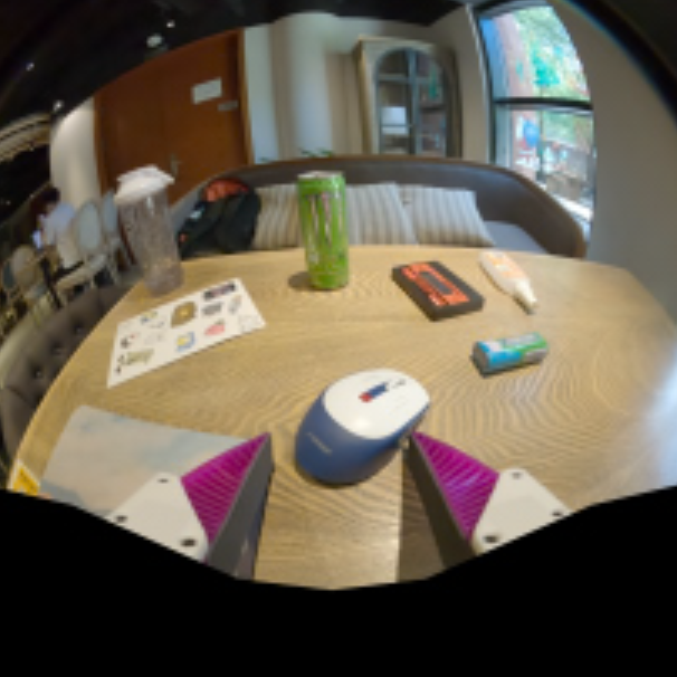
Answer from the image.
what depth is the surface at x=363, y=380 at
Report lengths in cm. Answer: 21.4 centimetres
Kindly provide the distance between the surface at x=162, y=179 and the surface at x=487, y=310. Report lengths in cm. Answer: 50.3 centimetres
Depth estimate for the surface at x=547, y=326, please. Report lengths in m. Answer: 0.300 metres
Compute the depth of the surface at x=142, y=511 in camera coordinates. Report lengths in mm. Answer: 69 millimetres
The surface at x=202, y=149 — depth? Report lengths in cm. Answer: 224.5 centimetres
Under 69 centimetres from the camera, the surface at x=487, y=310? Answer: yes
